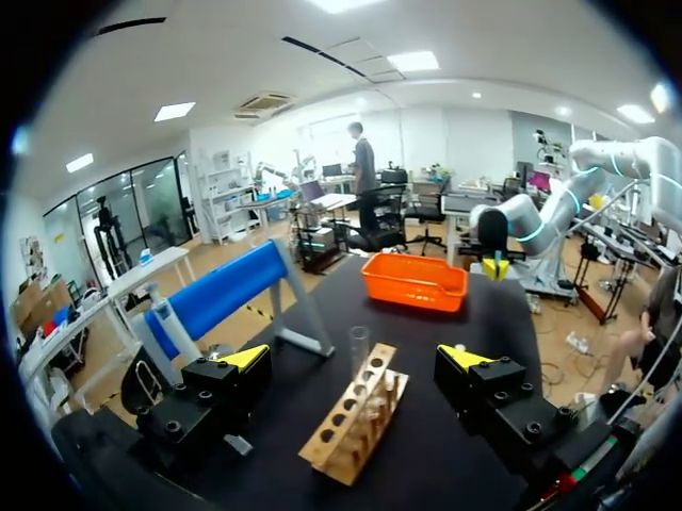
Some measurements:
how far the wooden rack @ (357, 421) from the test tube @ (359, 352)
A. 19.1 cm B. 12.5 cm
B. 12.5 cm
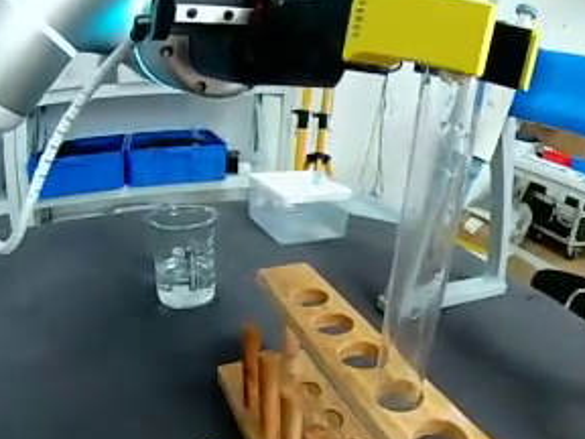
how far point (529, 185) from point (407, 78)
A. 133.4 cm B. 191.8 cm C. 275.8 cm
A. 133.4 cm
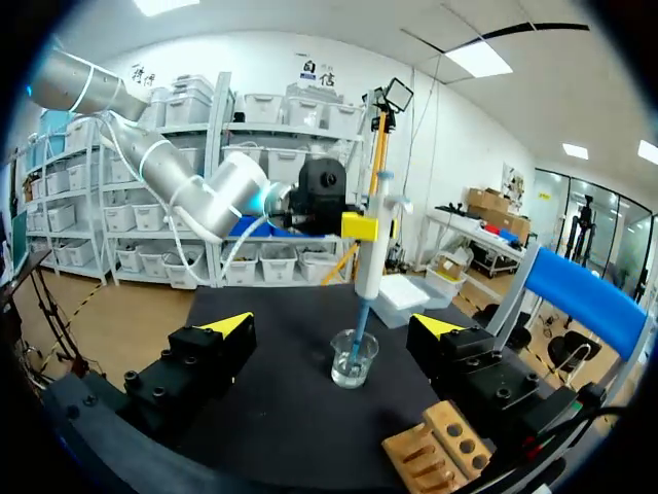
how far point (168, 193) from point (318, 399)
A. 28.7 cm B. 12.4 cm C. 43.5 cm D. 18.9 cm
C. 43.5 cm
